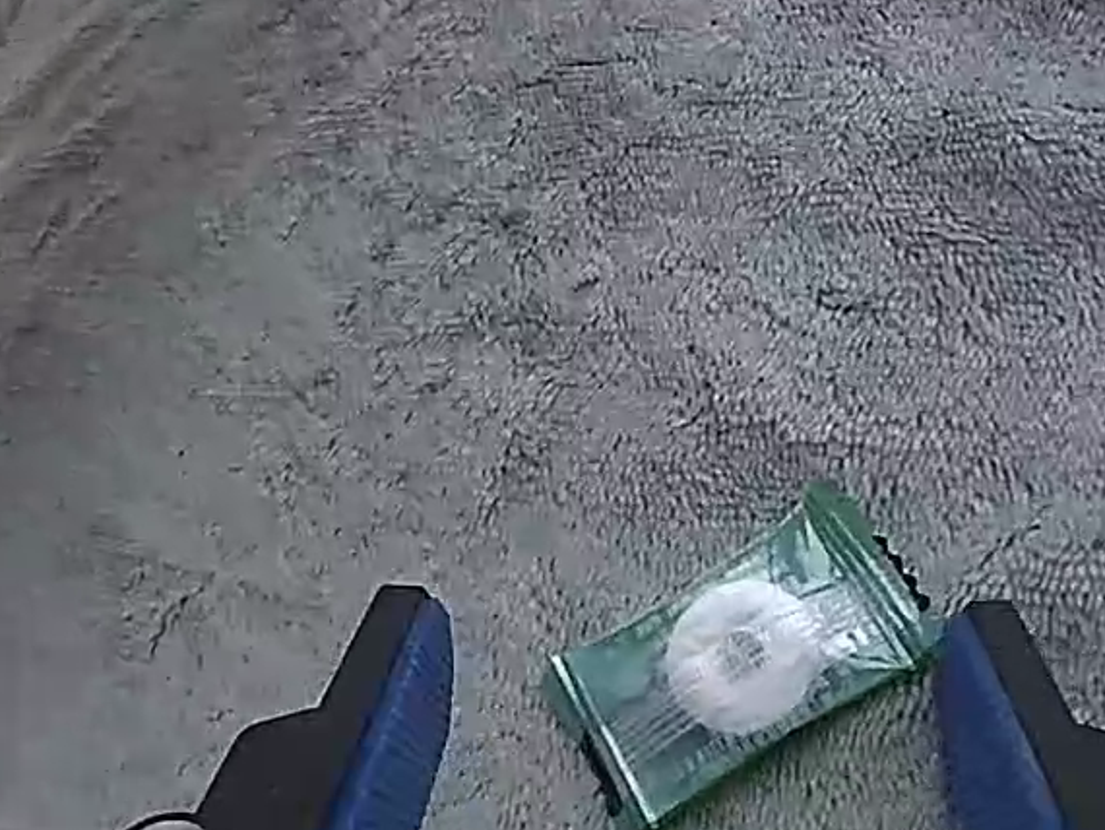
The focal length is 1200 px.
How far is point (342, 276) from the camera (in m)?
0.186
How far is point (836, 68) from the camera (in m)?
0.166
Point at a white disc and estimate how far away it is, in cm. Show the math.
Location: (741, 658)
Opposite edges: (688, 717), (798, 597)
Span in pixels = √((798 - 688)² + (717 - 597)²) = 163 px
Actual span ≈ 1.9 cm
Depth = focal length × actual span / span in pixels = 1200 × 1.9 / 163 = 14.0 cm
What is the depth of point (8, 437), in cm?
20.7
